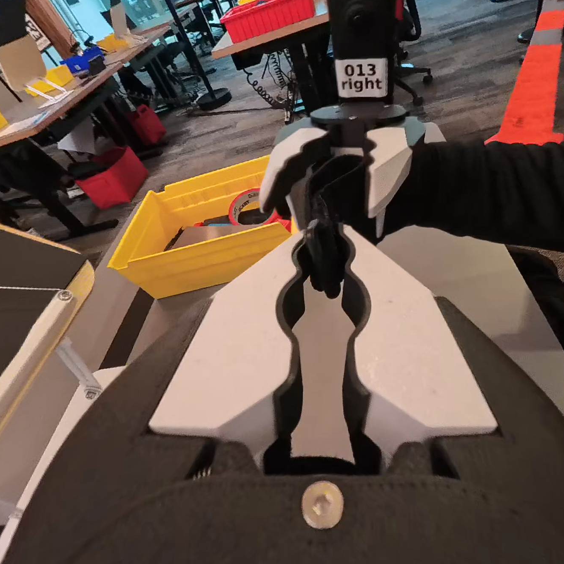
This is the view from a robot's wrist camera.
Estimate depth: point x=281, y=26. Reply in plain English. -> The range from the camera to point x=281, y=26 is 149.5 centimeters.
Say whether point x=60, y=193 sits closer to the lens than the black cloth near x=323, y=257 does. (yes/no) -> No
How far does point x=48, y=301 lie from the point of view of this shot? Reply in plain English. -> Seen from the camera, point x=48, y=301 lies at a depth of 39.8 centimeters.
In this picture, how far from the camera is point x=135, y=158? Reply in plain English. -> Seen from the camera, point x=135, y=158 lies at a depth of 281.3 centimeters.
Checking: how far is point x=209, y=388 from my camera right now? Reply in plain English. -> Point x=209, y=388 lies at roughly 7.4 centimeters from the camera.
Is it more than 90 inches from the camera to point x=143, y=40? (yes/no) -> Yes
